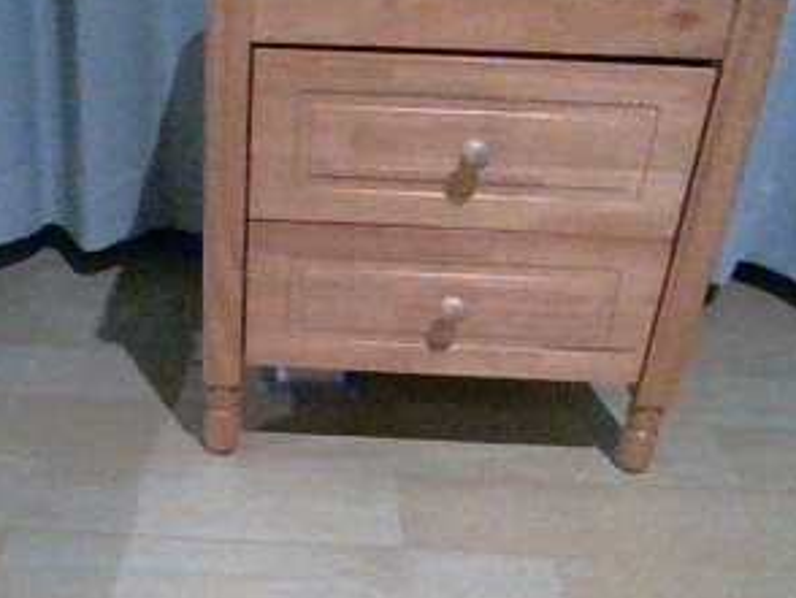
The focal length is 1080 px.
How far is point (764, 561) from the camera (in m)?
0.951
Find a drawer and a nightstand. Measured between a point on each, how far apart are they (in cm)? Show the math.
Drawer: at (369, 136), depth ≈ 89.1 cm
Nightstand: at (483, 96), depth ≈ 86.9 cm
Gap across the image ≈ 9.3 cm
Depth gap = 89.1 − 86.9 = 2.2 cm
Distance = √(gap across the image² + depth gap²) = √(9.3² + 2.2²) = 9.6 cm
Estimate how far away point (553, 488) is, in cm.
104.2
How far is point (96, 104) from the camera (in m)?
1.243
